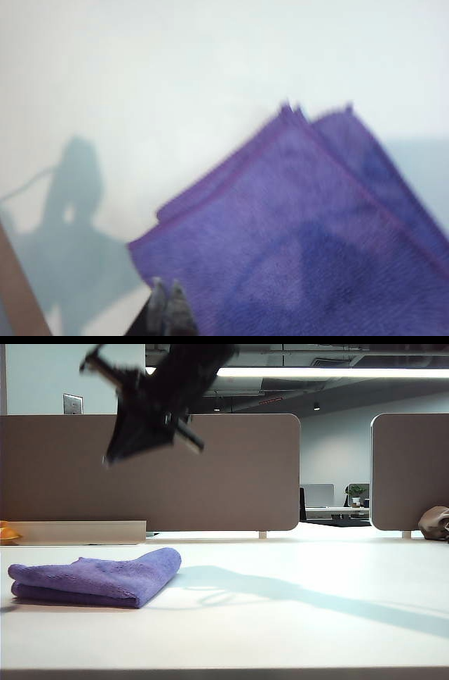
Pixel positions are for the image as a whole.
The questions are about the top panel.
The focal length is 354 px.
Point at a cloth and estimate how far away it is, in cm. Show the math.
Pixel: (308, 235)
Edges: (157, 220), (434, 220)
Size in pixels = 434 - 157 = 277 px
Actual size ≈ 16.9 cm
Distance = focal length * actual size / size in pixels = 354 * 16.9 / 277 = 21.6 cm
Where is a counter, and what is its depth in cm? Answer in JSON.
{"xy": [145, 55], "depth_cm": 30.9}
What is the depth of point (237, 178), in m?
0.236
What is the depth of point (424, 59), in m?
0.208
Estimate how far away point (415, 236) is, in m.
0.185
